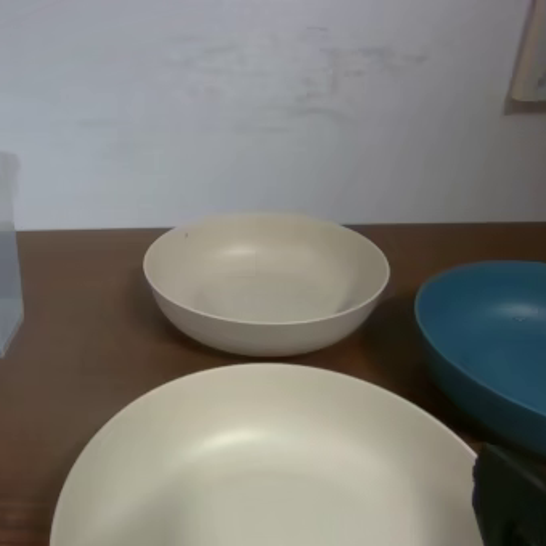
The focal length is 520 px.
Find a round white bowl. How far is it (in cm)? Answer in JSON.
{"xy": [265, 281], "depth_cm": 49.7}
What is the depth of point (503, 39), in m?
0.52
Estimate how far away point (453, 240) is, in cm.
57.8
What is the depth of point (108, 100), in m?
0.55
